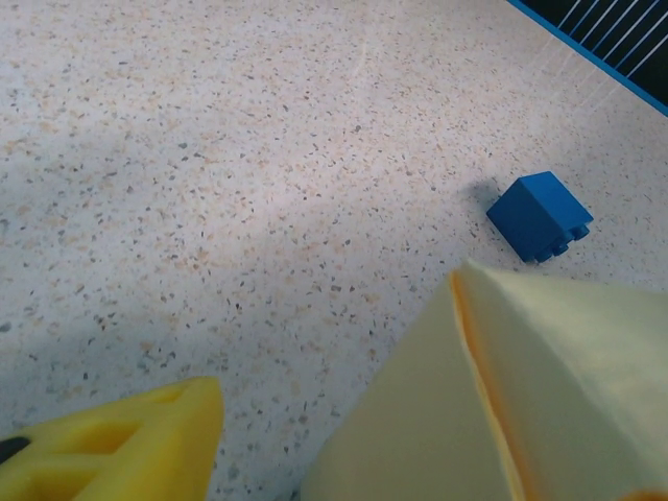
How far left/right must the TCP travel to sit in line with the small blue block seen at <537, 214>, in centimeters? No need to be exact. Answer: right: 11 centimeters
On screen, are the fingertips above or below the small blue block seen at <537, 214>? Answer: below
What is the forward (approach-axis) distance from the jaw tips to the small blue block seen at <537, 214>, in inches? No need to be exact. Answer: 6 inches
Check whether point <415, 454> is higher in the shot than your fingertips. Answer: no
